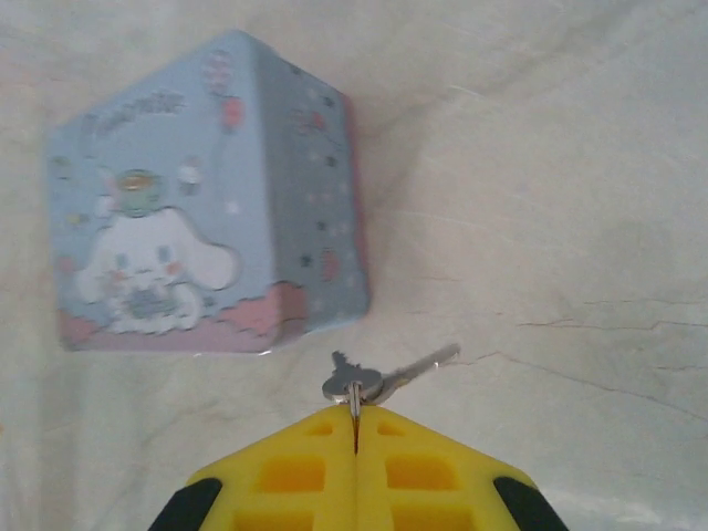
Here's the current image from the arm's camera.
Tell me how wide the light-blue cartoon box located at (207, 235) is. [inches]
5.0in

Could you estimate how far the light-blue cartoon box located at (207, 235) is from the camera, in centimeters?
18.3cm

